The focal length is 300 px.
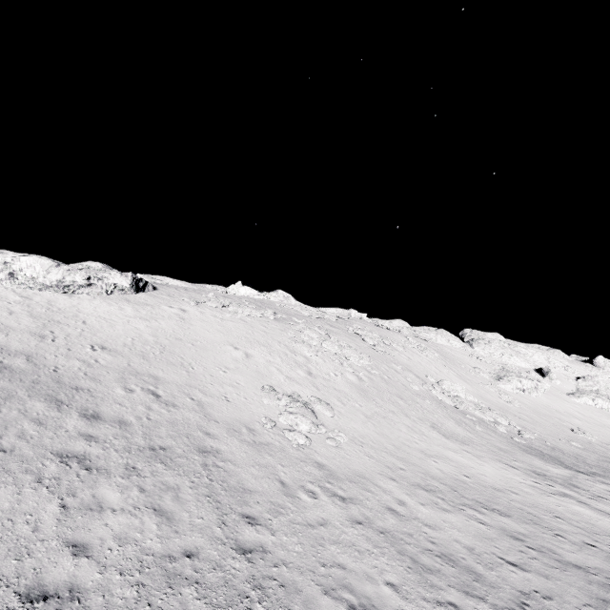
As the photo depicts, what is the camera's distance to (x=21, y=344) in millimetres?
14211

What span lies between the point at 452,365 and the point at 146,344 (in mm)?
40063

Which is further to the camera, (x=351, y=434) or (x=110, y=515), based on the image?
(x=351, y=434)

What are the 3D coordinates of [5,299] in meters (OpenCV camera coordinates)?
(-18.93, -0.33, 19.27)

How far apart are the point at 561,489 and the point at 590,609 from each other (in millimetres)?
11253

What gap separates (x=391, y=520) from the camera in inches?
424

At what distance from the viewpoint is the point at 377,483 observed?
12.8 m

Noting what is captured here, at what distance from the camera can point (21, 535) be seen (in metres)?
6.29

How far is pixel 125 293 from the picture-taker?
1067 inches

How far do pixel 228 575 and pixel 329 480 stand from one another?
572 centimetres

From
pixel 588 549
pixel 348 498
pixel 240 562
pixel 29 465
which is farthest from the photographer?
pixel 588 549

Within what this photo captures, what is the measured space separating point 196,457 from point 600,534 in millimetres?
18173

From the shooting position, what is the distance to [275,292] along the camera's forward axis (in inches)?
1868

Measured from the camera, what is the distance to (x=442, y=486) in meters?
14.3

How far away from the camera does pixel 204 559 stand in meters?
7.16

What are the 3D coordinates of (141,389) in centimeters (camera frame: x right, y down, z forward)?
(-745, 385, 1391)

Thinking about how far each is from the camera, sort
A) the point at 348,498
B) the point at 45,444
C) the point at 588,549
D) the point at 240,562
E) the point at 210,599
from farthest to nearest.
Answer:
the point at 588,549, the point at 348,498, the point at 45,444, the point at 240,562, the point at 210,599

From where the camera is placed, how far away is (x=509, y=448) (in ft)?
73.7

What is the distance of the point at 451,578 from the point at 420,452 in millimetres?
8685

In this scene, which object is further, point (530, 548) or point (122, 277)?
point (122, 277)

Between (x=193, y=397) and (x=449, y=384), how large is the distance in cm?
2628

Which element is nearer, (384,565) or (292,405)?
(384,565)

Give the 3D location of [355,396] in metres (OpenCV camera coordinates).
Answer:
(3.58, 6.39, 21.42)
